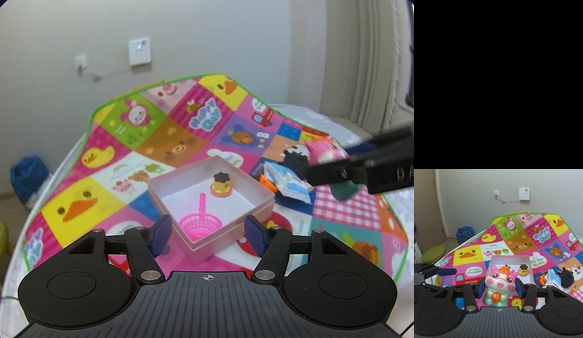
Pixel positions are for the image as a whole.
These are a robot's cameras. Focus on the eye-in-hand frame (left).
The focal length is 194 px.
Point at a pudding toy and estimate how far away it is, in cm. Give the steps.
Position in the image: (222, 185)
Edges: (221, 172), (221, 197)
Apparent size = 197 - 172 = 25 px
Real size: about 6.0 cm
Depth = focal length * real size / apparent size = 194 * 6.0 / 25 = 46.6 cm
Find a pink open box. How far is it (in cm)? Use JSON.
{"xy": [260, 209], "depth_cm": 35.9}
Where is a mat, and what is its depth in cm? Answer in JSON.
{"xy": [77, 198], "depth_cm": 42.0}
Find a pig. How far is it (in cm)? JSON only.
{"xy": [327, 152], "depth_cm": 13.2}
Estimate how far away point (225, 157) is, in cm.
61.7
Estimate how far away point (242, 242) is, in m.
0.354
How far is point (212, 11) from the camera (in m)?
0.901
